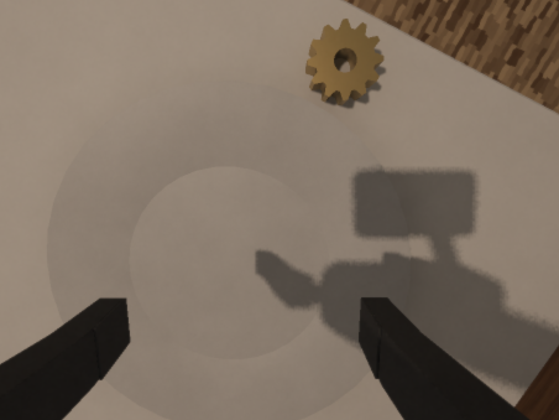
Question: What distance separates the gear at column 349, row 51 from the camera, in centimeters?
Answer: Around 20.4 centimeters.

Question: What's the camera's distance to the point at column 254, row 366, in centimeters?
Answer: The camera is 25.1 centimeters from the point at column 254, row 366.

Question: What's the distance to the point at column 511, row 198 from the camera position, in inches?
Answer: Somewhere near 9.2 inches.

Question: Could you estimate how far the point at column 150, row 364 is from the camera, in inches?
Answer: The point at column 150, row 364 sits about 9.7 inches away.

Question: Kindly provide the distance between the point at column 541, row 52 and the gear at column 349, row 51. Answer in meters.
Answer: Roughly 1.121 meters in a straight line.

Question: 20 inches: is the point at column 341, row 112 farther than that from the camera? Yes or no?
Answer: no

